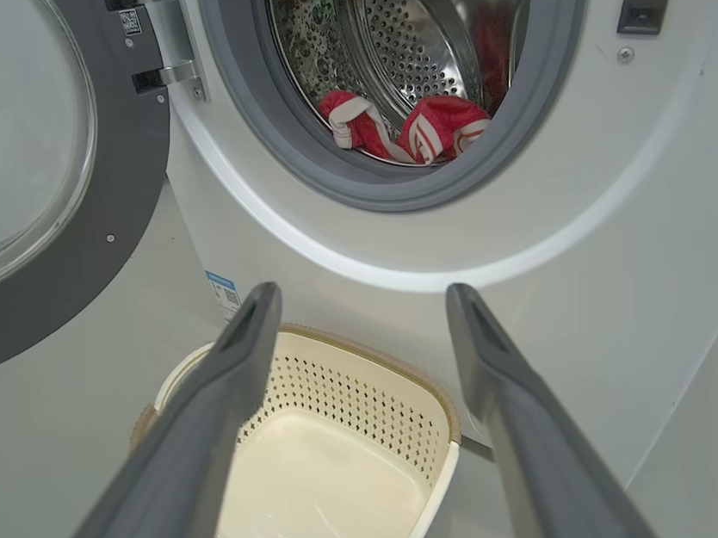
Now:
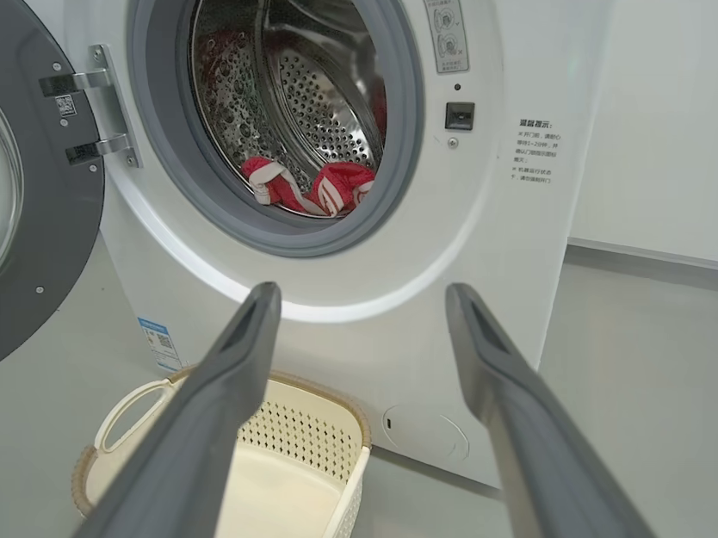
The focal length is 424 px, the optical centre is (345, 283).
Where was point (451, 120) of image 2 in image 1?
[628, 20]
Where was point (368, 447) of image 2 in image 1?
[456, 441]
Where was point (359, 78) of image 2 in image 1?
[460, 1]
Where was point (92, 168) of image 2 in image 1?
[159, 98]
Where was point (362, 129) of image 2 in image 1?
[457, 65]
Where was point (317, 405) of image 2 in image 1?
[395, 383]
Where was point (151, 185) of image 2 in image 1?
[219, 123]
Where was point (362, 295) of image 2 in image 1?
[463, 261]
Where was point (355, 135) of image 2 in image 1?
[448, 73]
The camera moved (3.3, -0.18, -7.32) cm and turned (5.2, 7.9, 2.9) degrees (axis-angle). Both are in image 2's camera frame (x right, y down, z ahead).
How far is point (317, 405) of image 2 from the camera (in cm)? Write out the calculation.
Match in image 1: (395, 383)
Lens distortion: small
Without the rotation = (395, 383) rotated by (-5.2, -7.9, -2.9) degrees = (343, 422)
Parallax in x = 343 - 317 = 26 px
Pixels from centre = 343 - 345 = -2 px
Depth = (focal length × move right - pixels from centre × move ahead) / parallax = (424 × 3.3 - (-2) × (-7.32)) / 26 = (1399.2 - 14.64) / 26 = 1384.56 / 26 = 53.3 cm
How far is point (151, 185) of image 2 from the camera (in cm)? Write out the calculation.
Match in image 1: (219, 123)
Lens distortion: small
Without the rotation = (219, 123) rotated by (-5.2, -7.9, -2.9) degrees = (150, 167)
Parallax in y = 167 - 185 = -18 px
Pixels from centre = 167 - 283 = -116 px
Depth = (focal length × move down - pixels from centre × move ahead) / parallax = (424 × (-0.18) - (-116) × (-7.32)) / (-18) = (-76.32 - 849.12) / (-18) = -925.44 / (-18) = 51.4 cm
